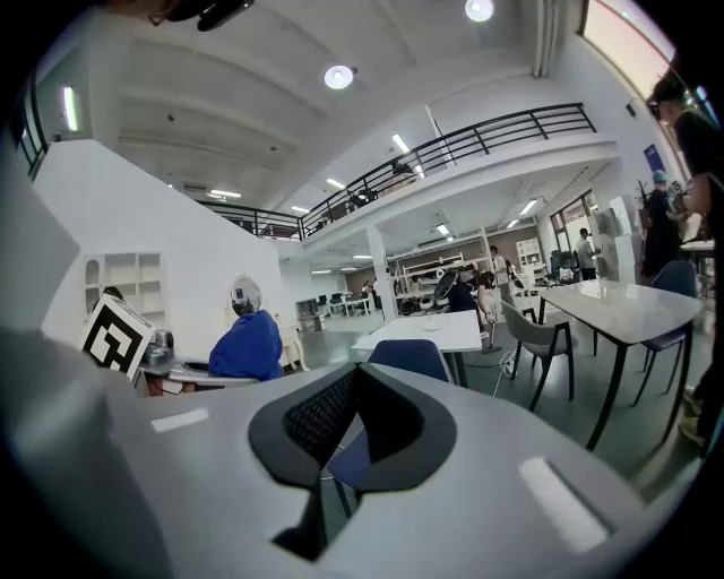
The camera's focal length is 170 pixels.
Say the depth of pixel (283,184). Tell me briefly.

Around 5.46 m.

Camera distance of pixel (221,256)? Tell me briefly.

Looks like 1.91 m.

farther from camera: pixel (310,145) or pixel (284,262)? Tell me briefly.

My answer is pixel (284,262).

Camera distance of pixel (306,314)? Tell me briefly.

I'd estimate 5.97 m.

